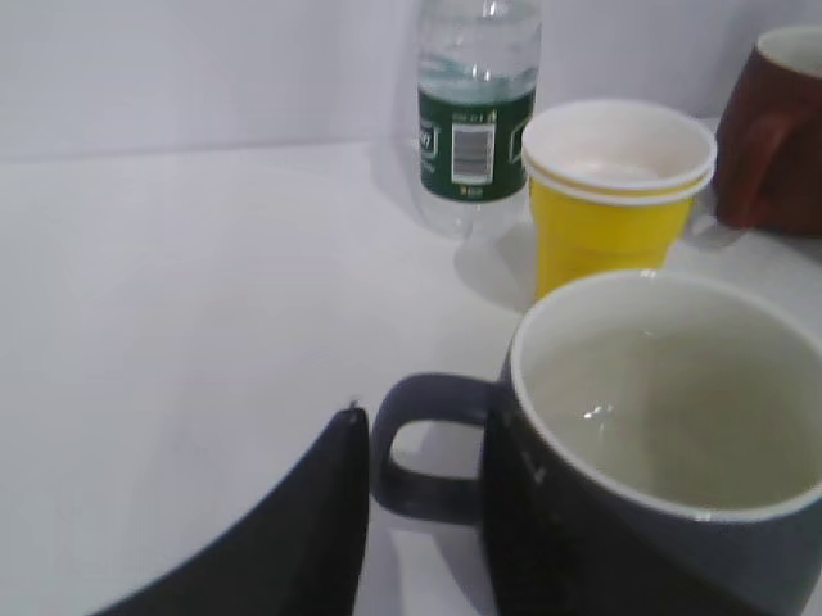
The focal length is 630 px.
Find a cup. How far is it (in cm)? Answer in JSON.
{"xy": [768, 135], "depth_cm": 28.9}
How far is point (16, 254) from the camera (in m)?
0.338
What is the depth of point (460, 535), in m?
0.203
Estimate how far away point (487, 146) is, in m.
0.302
